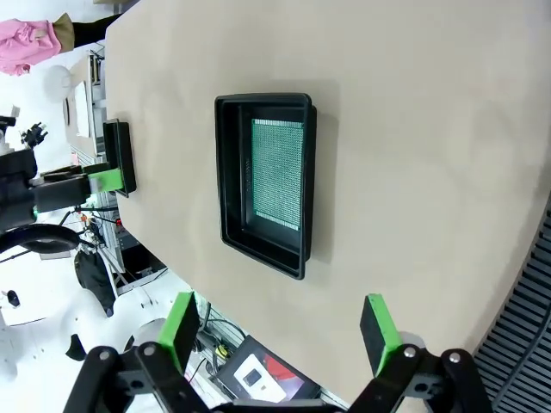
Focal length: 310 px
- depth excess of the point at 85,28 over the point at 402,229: 156.2 cm
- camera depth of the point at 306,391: 61.9 cm
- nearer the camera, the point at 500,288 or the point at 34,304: The point at 500,288
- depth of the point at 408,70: 21.1 cm
